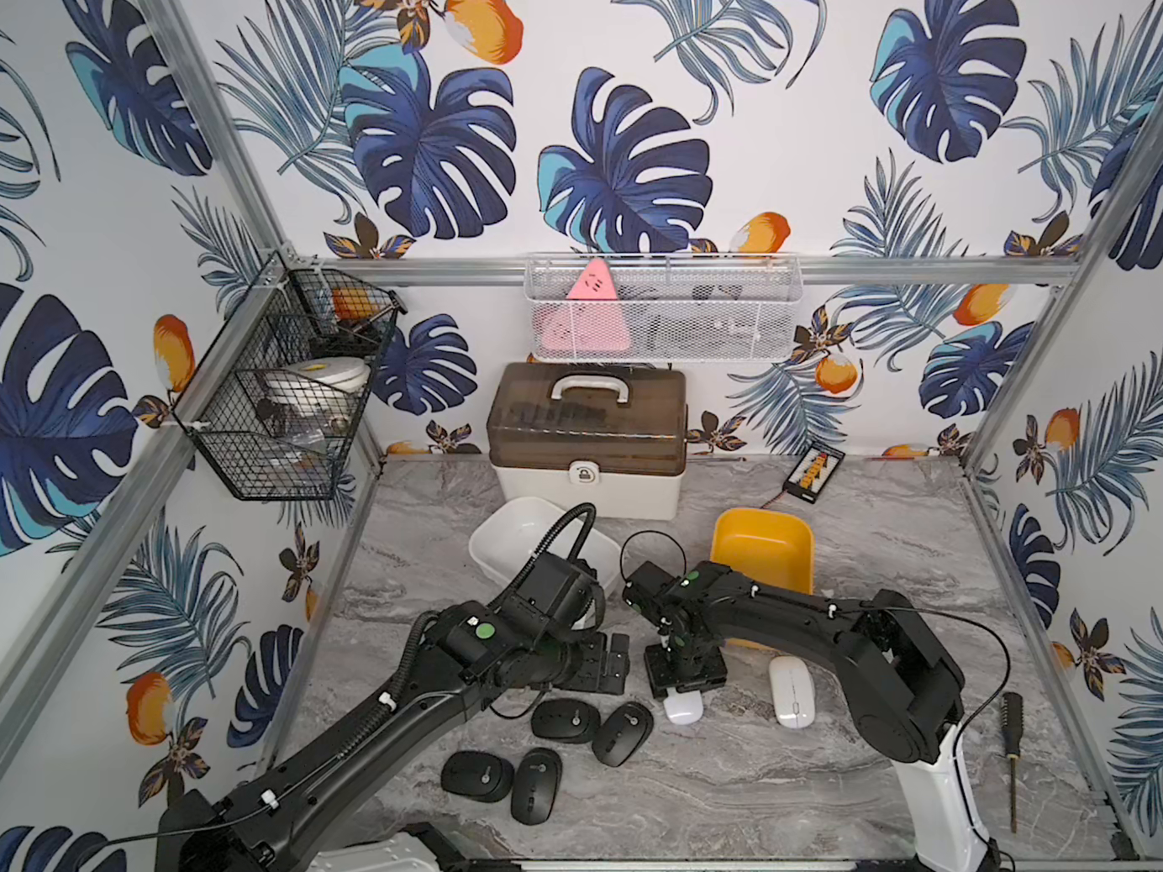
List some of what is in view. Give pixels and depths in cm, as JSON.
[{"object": "pink triangle card", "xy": [590, 321], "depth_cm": 88.5}, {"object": "small black phone", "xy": [815, 470], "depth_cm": 119.9}, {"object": "black wire basket", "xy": [275, 413], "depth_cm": 95.7}, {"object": "brown lid storage case", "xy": [589, 438], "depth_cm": 98.4}]
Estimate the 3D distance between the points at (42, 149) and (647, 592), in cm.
73.6
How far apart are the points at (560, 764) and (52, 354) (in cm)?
70.7
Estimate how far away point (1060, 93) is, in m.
0.785
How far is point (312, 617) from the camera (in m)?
1.053
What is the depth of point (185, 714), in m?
0.762
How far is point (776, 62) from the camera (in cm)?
75.8
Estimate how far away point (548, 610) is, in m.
0.583
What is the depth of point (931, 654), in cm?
55.9
